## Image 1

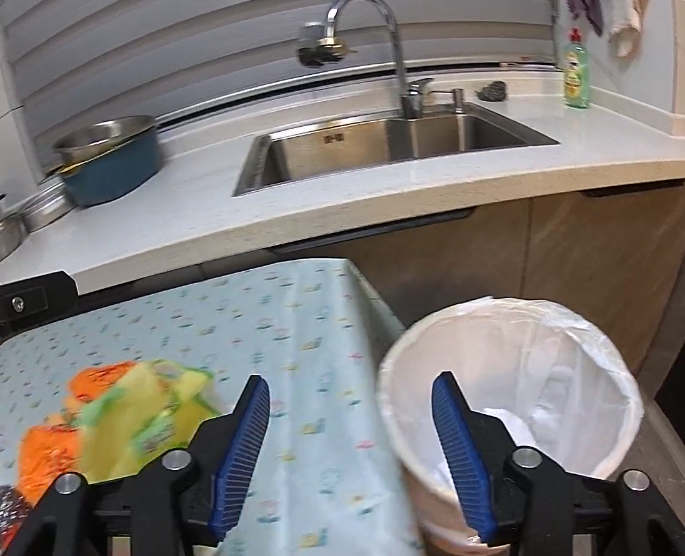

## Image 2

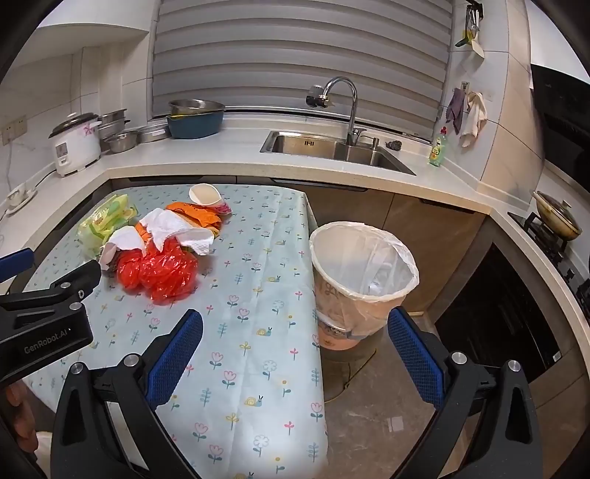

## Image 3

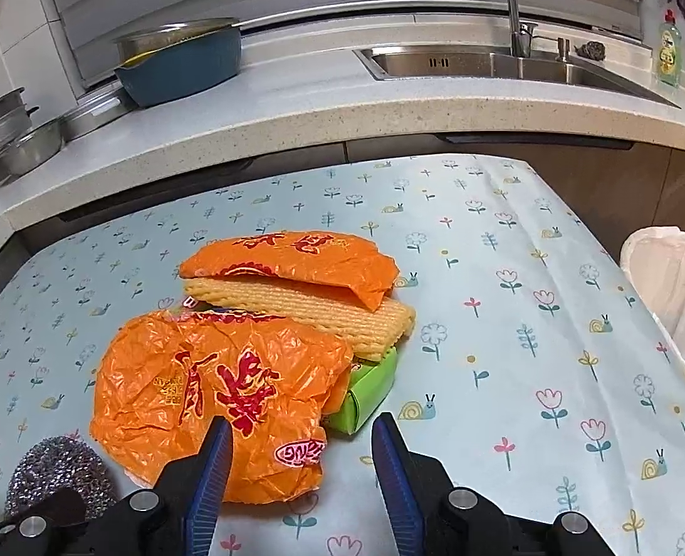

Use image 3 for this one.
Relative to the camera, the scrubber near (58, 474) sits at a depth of 13 cm.
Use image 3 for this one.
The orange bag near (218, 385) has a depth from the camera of 15 cm.
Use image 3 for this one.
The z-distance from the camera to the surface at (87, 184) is 41 cm.
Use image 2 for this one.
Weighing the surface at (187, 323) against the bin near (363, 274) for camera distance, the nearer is the surface at (187, 323).
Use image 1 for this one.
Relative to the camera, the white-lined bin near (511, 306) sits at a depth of 41 cm.
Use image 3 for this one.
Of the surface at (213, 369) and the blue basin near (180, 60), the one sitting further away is the blue basin near (180, 60).
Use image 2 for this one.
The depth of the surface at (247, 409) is 21 cm.
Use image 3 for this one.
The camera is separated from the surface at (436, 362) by 21 cm.
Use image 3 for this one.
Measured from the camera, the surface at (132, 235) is 39 cm away.
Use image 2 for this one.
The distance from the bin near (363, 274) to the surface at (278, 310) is 37 cm.
